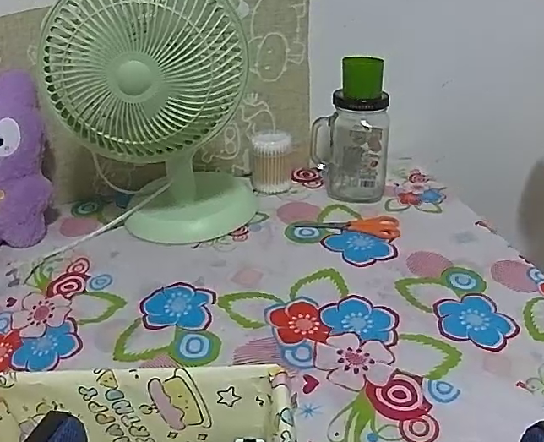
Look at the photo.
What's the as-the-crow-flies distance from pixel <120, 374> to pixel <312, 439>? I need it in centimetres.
~15.1 cm

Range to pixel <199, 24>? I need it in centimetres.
~46.2 cm

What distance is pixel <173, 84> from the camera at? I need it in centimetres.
~48.2 cm

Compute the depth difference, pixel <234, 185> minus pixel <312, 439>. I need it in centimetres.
~33.7 cm

